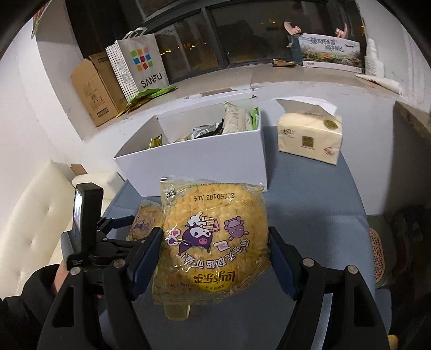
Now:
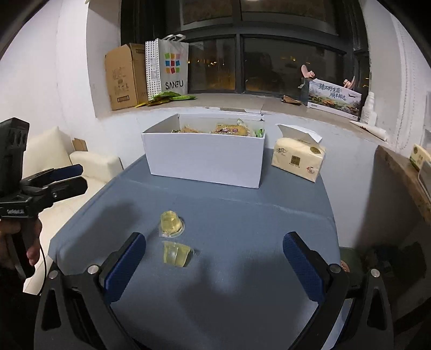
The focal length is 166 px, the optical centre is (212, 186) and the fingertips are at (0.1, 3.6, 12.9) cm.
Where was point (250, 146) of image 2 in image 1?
[243, 142]
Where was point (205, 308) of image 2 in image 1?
out of view
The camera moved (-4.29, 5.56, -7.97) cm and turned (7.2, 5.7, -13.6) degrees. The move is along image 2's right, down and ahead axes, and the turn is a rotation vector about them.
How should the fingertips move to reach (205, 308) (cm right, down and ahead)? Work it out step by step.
Same point in image 1: out of view, so can't triangulate
Depth by eye ~ 16.9 cm
Right of the camera ~ -0.9 cm
Down from the camera ~ 15.6 cm
From the fingertips = (right, down, depth) - fingertips = (-0.9, 15.6, 16.9) - (0.1, 3.6, 12.9) = (-1.0, 12.0, 4.0) cm
Between the fingers? no
